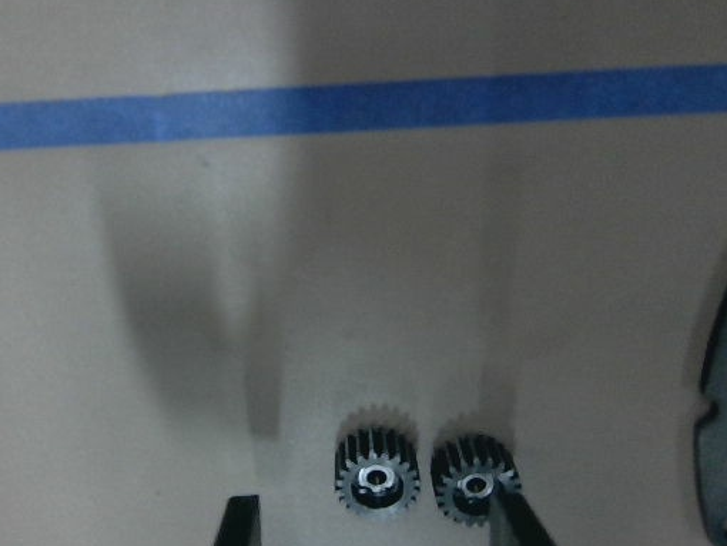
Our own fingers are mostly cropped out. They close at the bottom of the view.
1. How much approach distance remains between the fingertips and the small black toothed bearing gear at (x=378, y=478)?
Around 1.3 cm to go.
